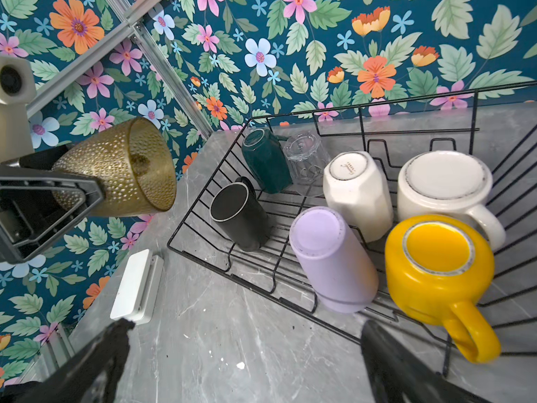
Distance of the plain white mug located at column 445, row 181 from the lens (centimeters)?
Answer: 26.1
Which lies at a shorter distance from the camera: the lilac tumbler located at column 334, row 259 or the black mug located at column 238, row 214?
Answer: lilac tumbler
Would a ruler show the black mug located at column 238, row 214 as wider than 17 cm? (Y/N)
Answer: N
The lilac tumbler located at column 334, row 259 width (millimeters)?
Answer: 65
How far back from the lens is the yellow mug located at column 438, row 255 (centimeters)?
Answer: 21.0
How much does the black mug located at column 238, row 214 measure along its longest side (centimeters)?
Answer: 12.1
